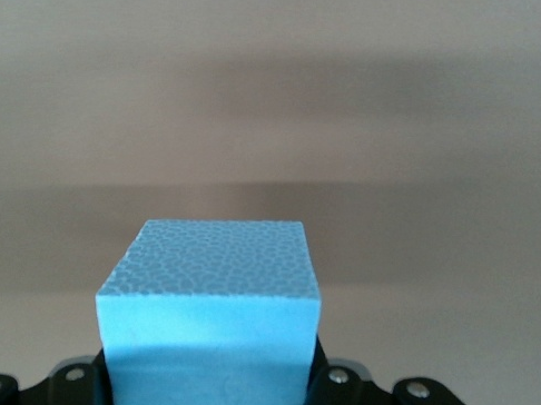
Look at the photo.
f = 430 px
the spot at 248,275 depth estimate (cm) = 12.2
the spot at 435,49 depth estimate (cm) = 22.5
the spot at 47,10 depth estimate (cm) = 20.0
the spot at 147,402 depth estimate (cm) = 12.2
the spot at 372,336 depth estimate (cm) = 29.6
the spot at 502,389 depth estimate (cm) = 32.6
